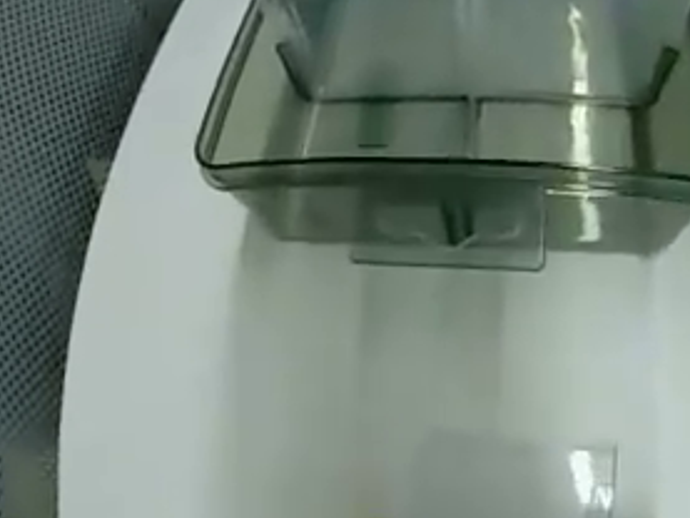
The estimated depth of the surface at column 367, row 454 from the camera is 12.7 cm.
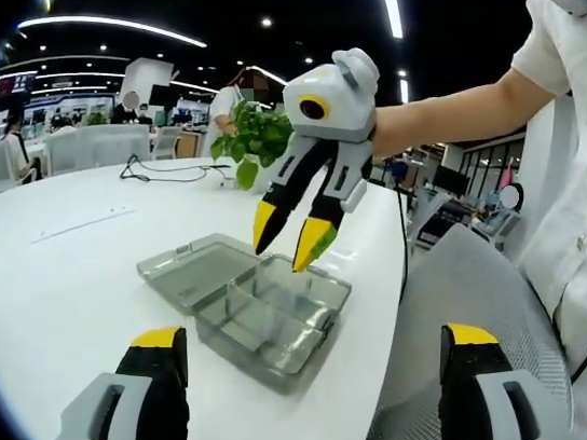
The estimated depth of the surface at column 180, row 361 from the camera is 7.5 cm.
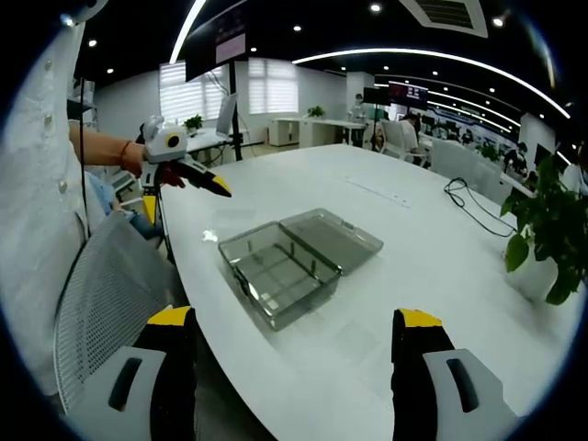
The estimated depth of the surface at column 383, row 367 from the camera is 16.6 cm.
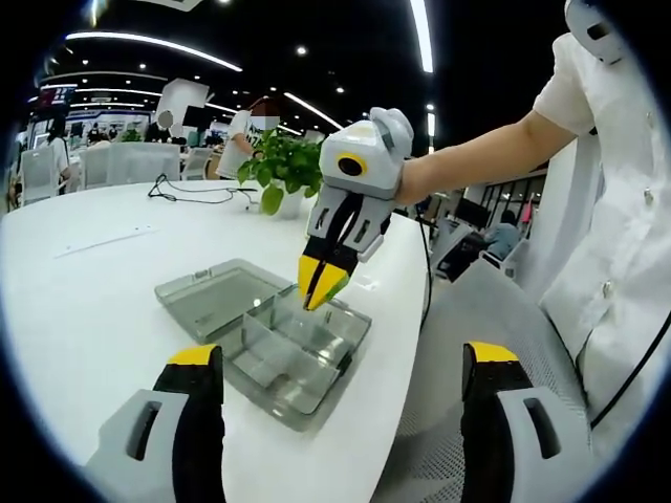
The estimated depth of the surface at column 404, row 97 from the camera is 334.1 cm.
